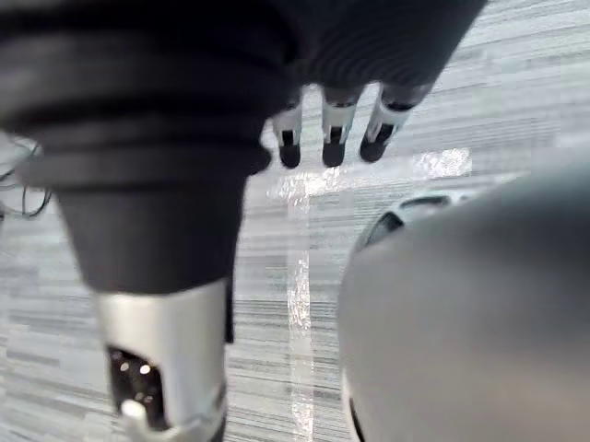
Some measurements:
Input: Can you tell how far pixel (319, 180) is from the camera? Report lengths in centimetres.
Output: ~60.5 cm
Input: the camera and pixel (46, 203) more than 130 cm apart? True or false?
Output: false
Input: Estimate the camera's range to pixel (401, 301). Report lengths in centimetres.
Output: ~15.5 cm
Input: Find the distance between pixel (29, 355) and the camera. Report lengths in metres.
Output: ~0.819 m
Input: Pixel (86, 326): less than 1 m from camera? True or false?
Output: true
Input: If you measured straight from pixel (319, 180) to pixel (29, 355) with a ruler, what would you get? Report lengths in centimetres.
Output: ~99.8 cm
